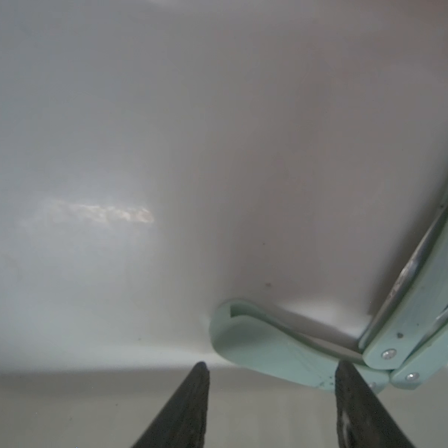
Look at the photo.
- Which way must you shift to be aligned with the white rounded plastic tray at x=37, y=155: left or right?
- Left, that's it.
